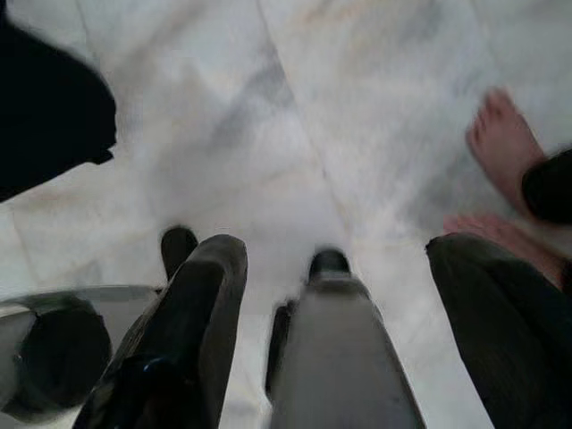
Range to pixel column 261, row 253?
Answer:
25.2 inches or so.
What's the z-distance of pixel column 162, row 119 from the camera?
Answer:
Estimated at 25.1 inches.
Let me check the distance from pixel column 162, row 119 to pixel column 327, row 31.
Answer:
My estimate is 12.6 inches.
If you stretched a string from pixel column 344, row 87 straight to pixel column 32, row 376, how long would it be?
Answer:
About 21.5 inches.
